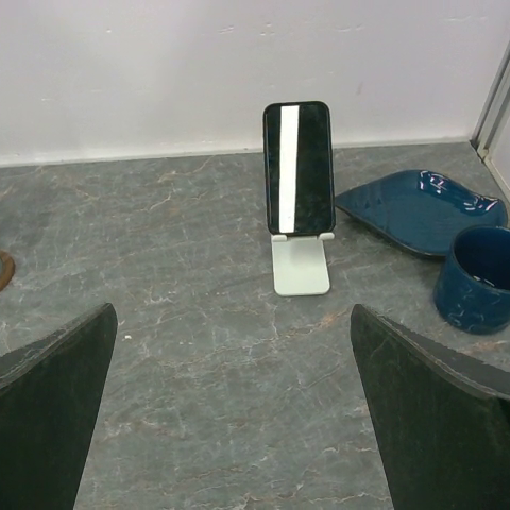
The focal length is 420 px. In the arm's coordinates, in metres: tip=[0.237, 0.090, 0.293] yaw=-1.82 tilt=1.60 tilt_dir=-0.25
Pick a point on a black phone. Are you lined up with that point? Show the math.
Black phone: at (299, 167)
Spot straight below the gripper: (267, 499)
Gap right in the picture ≈ 0.057 m
Gap up in the picture ≈ 0.297 m
Picture right, in the arm's axes = (cos(yaw), sin(yaw)) = (cos(-1.82), sin(-1.82)) = (-0.247, -0.969)
Picture up, in the arm's axes = (-sin(yaw), cos(yaw)) = (0.969, -0.247)
Move = gap right × picture right + gap up × picture up = 0.057 × (-0.247, -0.969) + 0.297 × (0.969, -0.247) = (0.274, -0.129) m
Goal = tip + move = (0.237, 0.090) + (0.274, -0.129) = (0.511, -0.039) m
Length of the move = √(0.274² + (-0.129)²) = 0.303 m
Lined up (within 0.02 m)? 0.303 ≥ 0.02, so no
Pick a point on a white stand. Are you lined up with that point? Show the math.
White stand: at (301, 264)
Spot straight below the gripper: (267, 499)
Gap right in the picture ≈ 0.056 m
Gap up in the picture ≈ 0.257 m
Picture right, in the arm's axes = (cos(yaw), sin(yaw)) = (cos(-1.82), sin(-1.82)) = (-0.247, -0.969)
Picture up, in the arm's axes = (-sin(yaw), cos(yaw)) = (0.969, -0.247)
Move = gap right × picture right + gap up × picture up = 0.056 × (-0.247, -0.969) + 0.257 × (0.969, -0.247) = (0.235, -0.118) m
Goal = tip + move = (0.237, 0.090) + (0.235, -0.118) = (0.472, -0.028) m
Length of the move = √(0.235² + (-0.118)²) = 0.263 m
Lined up (within 0.02 m)? 0.263 ≥ 0.02, so no
